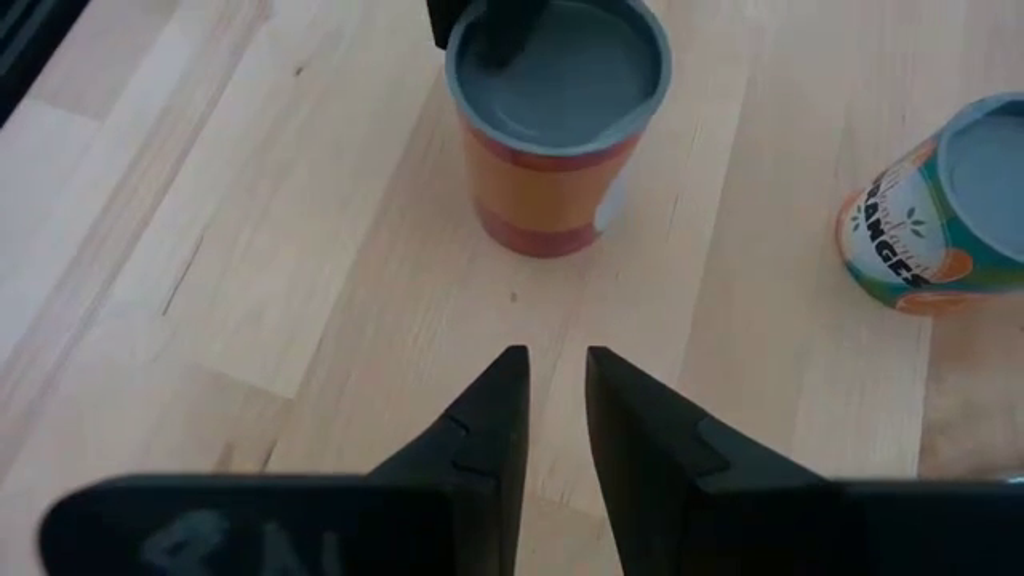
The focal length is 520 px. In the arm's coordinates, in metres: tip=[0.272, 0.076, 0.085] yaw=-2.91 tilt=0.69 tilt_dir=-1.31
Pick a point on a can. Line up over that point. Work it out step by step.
Can: pixel (930, 229)
Spot straight below the gripper: (545, 419)
Gap right in the image: about 0.130 m
Gap up in the image: about 0.059 m
Image right, in the arm's axes = (cos(yaw), sin(yaw)) = (cos(-2.91), sin(-2.91)) = (-0.973, -0.230)
Image up, in the arm's axes = (-sin(yaw), cos(yaw)) = (0.230, -0.973)
Move = gap right * image right + gap up * image up = 0.130 * (-0.973, -0.230) + 0.059 * (0.230, -0.973) = (-0.113, -0.087) m
Goal = tip + move = (0.272, 0.076) + (-0.113, -0.087) = (0.159, -0.011) m
Distance to move = sqrt((-0.113)^2 + (-0.087)^2) = 0.143 m
Already lined up (within 0.02 m)? 0.143 >= 0.02, so no
